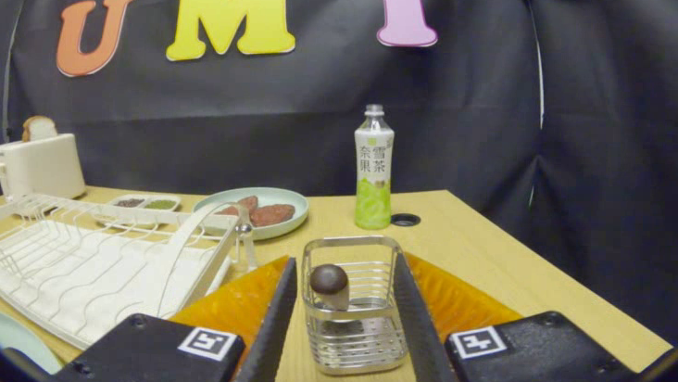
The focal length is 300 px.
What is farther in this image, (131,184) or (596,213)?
(131,184)

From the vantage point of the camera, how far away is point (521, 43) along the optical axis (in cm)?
65.2

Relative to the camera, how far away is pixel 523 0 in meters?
0.60

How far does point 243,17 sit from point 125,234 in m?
0.64

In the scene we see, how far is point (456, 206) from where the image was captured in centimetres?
54.8

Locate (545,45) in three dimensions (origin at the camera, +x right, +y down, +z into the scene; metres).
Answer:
(0.612, -0.454, 0.615)

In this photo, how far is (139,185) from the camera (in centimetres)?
72.9

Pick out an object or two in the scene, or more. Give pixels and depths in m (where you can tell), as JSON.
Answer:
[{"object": "orange plate", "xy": [464, 301], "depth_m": 0.103}, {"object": "small tray", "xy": [146, 203]}, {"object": "drink bottle", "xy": [372, 171], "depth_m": 0.434}, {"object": "toaster", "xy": [41, 164]}, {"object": "spoon", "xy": [329, 283]}, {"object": "small wire basket", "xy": [358, 344]}]

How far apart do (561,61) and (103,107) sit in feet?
4.37

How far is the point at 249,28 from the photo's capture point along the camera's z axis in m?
0.62

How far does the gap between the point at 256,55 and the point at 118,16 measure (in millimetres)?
508

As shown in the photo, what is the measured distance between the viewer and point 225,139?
27.89 inches

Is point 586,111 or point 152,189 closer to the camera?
point 586,111

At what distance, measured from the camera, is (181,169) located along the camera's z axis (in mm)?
723

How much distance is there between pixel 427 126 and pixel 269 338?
2.424 ft

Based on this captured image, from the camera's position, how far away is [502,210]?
83.0 cm

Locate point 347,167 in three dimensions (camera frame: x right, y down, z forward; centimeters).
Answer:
(2.2, -6.8, 75.5)
